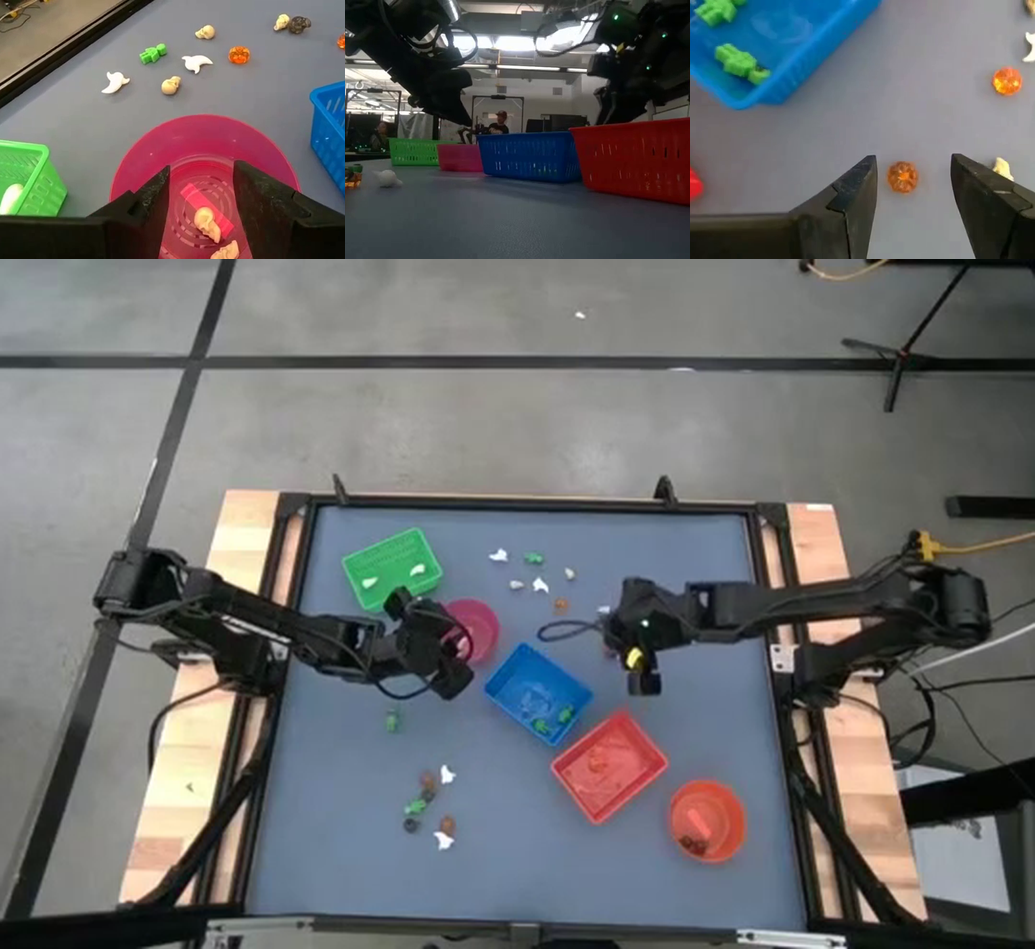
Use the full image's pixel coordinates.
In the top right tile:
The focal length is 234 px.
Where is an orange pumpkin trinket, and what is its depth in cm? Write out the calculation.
Location: (903, 176)
Edges: (902, 161), (902, 193)
Size in the image = 193 - 161 = 32 px
Actual size ≈ 2.2 cm
Depth = focal length × actual size / size in the image = 234 × 2.2 / 32 = 16.1 cm
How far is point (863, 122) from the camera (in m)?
0.178
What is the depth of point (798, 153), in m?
0.167
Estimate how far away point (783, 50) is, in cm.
17.4
